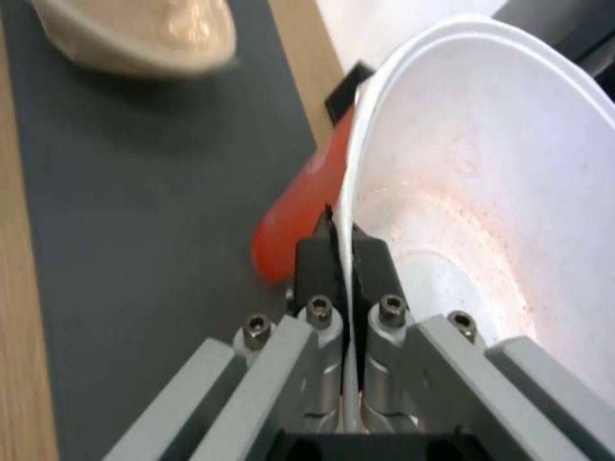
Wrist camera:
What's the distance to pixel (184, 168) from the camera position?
330 millimetres
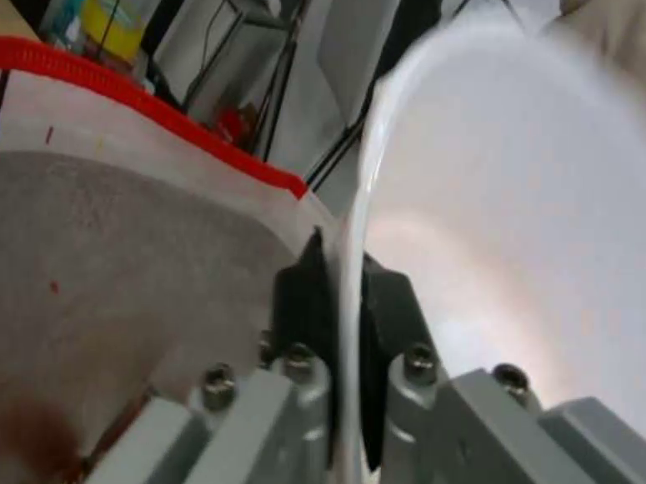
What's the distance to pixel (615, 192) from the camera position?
185 millimetres
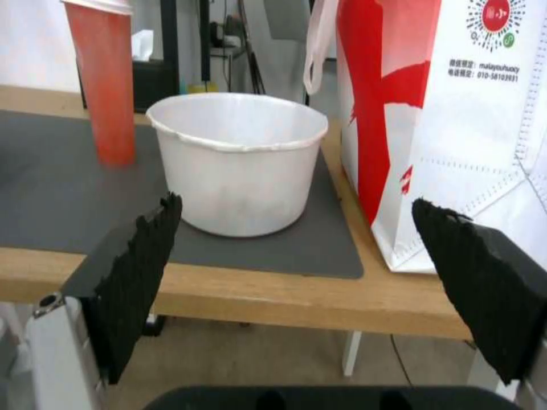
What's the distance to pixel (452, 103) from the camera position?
235 millimetres
